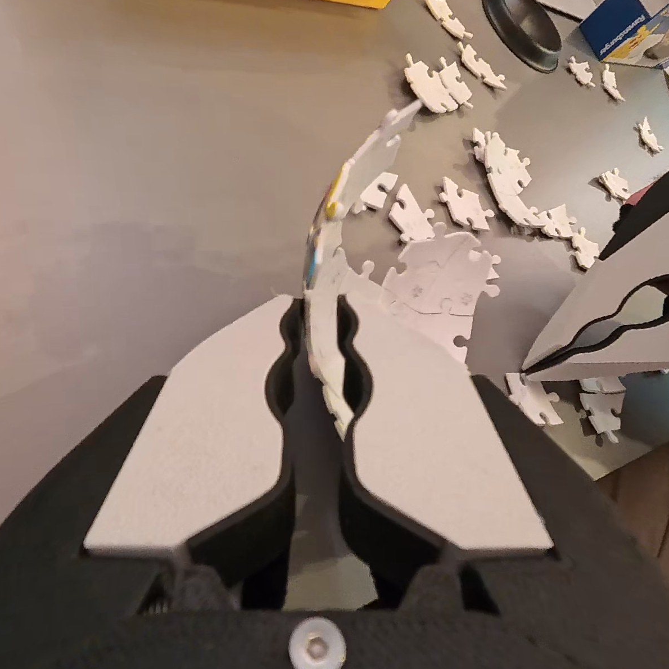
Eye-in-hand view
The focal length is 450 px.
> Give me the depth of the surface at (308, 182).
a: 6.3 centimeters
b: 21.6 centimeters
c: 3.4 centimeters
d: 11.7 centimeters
b
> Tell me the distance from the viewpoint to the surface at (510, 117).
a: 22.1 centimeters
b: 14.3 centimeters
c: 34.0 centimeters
c
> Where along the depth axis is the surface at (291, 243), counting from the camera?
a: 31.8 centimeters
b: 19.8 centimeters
b
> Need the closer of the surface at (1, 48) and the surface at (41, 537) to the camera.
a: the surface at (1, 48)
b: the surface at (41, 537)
b
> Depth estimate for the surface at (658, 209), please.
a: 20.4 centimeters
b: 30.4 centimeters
a
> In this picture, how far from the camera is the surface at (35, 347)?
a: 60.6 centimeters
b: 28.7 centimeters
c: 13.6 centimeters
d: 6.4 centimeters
c
